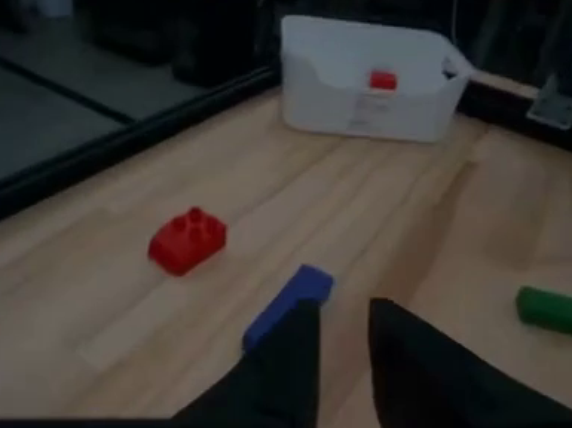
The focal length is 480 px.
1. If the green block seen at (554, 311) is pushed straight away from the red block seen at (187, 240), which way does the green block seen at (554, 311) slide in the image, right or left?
right
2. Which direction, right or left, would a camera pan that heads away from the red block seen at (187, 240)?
right
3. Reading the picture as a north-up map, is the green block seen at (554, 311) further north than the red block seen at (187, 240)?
no
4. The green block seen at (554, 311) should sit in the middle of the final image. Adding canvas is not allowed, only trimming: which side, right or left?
left
